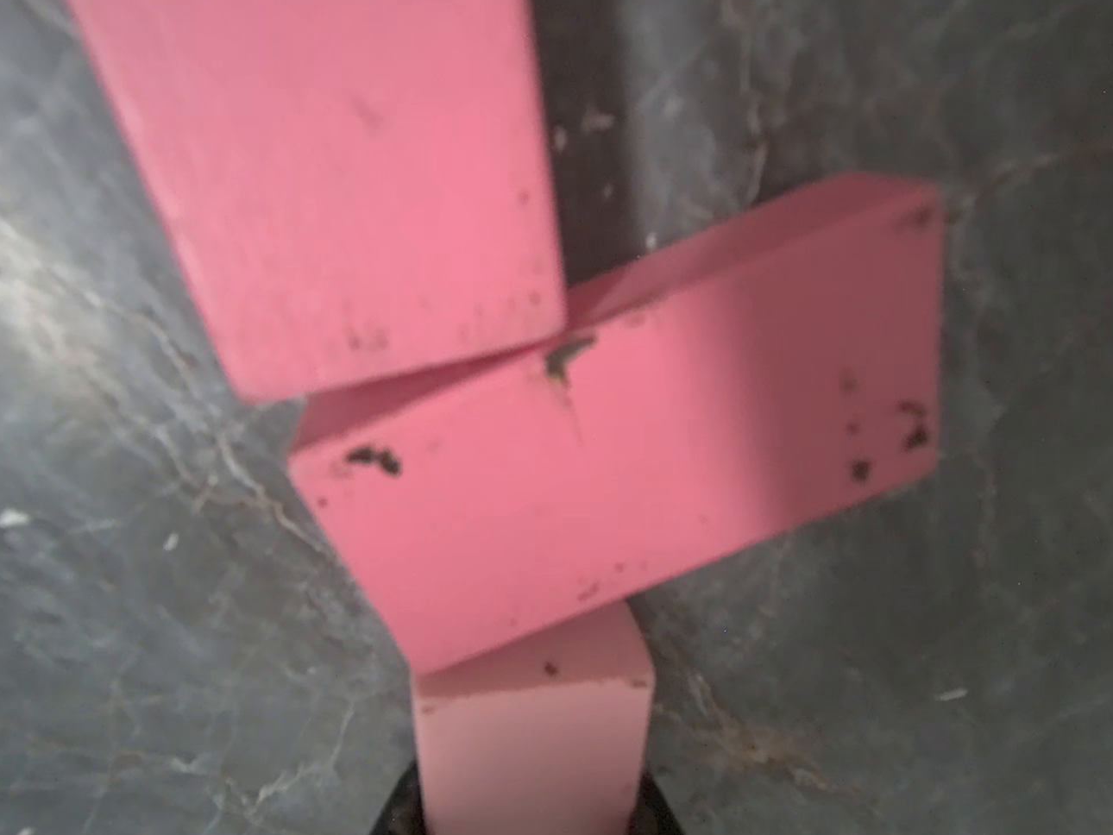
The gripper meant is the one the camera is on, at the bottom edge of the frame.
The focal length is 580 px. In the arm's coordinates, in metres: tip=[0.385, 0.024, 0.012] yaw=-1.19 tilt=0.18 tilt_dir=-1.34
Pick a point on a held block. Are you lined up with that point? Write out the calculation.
Held block: pixel (531, 757)
Spot straight below the gripper: (536, 799)
Gap right in the image ≈ -0.003 m
Gap up in the image ≈ 0.026 m
Image right, in the arm's axes = (cos(yaw), sin(yaw)) = (cos(-1.19), sin(-1.19)) = (0.372, -0.928)
Image up, in the arm's axes = (-sin(yaw), cos(yaw)) = (0.928, 0.372)
Move = gap right * image right + gap up * image up = -0.003 * (0.372, -0.928) + 0.026 * (0.928, 0.372) = (0.023, 0.012) m
Target = tip + move = (0.385, 0.024) + (0.023, 0.012) = (0.408, 0.036) m
Length of the move = sqrt(0.023^2 + 0.012^2) = 0.026 m
Lined up (within 0.02 m)? 0.026 >= 0.02, so no
